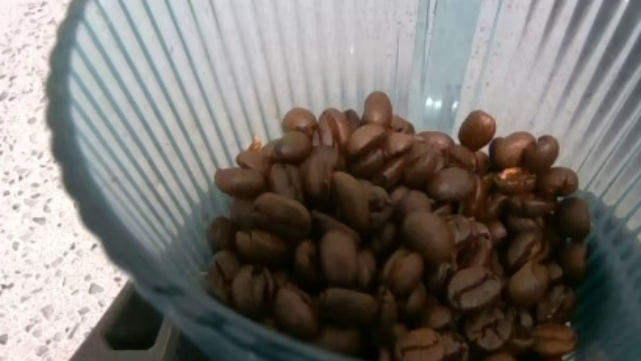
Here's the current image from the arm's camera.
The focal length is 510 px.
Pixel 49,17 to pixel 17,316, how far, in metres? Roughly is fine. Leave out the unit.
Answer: 0.16
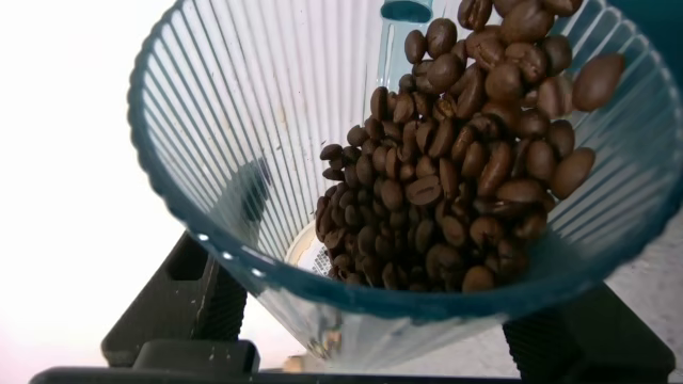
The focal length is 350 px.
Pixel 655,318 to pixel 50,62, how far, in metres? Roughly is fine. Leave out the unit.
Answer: 0.55
